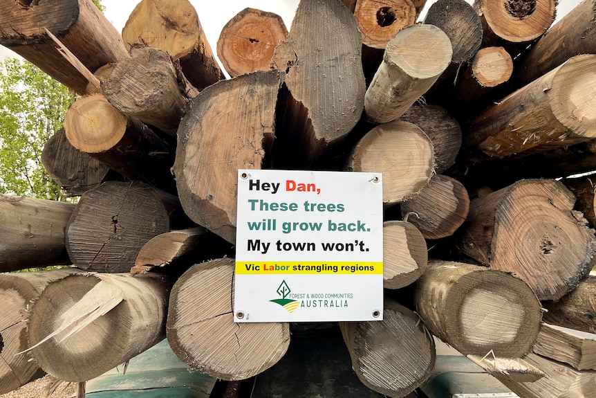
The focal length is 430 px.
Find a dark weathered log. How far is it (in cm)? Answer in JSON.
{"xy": [231, 149], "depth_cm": 175.7}
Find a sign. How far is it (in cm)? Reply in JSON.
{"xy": [308, 246], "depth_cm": 177.3}
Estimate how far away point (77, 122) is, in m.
2.027
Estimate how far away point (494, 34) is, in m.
2.284
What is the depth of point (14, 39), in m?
1.957
